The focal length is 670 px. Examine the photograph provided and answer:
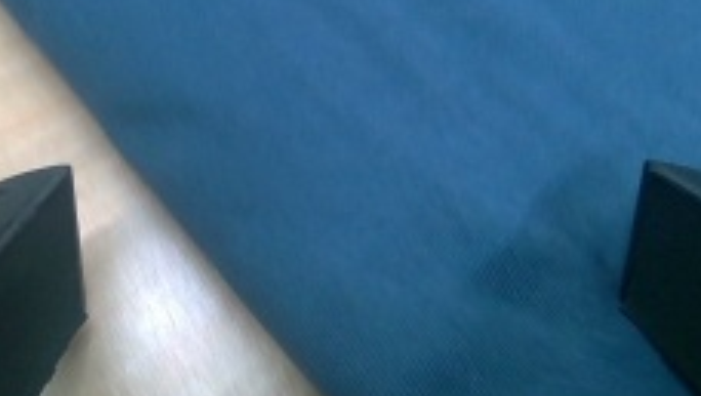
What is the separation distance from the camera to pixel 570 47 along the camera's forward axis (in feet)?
0.386

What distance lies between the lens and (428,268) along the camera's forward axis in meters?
0.096

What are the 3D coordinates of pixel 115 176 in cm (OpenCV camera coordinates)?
(-3.7, -0.3, 10.0)

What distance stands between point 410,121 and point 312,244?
25mm

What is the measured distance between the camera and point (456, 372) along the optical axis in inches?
3.60

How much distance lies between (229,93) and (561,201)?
5.2 centimetres

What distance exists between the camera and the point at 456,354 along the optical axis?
0.092 metres

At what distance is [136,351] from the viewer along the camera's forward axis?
104 millimetres

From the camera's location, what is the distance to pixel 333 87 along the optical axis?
0.103 m

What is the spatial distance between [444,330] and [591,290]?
0.073 feet

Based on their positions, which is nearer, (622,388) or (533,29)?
(622,388)

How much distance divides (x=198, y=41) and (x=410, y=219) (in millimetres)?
44

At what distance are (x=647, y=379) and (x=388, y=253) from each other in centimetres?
3.7

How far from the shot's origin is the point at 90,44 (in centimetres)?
10.4

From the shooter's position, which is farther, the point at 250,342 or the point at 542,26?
the point at 542,26

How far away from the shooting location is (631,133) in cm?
11.1

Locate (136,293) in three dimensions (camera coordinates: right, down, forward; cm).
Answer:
(-3.1, 1.4, 9.6)

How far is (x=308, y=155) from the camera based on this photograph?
0.099 m

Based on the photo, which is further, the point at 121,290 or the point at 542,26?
the point at 542,26

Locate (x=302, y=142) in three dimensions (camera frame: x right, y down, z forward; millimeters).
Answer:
(-7, -8, 100)
